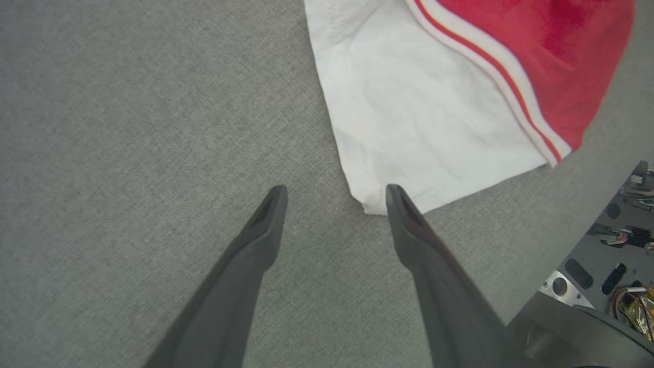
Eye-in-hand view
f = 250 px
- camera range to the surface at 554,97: 5.7 inches.
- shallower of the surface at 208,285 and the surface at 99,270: The surface at 208,285.
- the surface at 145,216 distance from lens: 5.3 inches.
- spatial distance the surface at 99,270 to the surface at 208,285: 4.7 inches.
